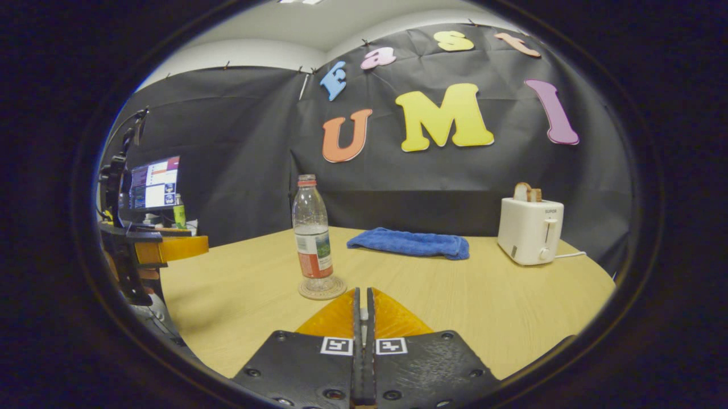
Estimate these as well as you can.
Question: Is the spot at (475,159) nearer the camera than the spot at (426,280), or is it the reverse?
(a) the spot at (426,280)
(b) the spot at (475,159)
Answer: (a)

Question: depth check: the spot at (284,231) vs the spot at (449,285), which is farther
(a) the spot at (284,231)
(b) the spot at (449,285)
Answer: (a)

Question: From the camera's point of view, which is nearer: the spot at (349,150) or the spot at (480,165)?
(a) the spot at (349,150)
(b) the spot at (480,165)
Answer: (b)

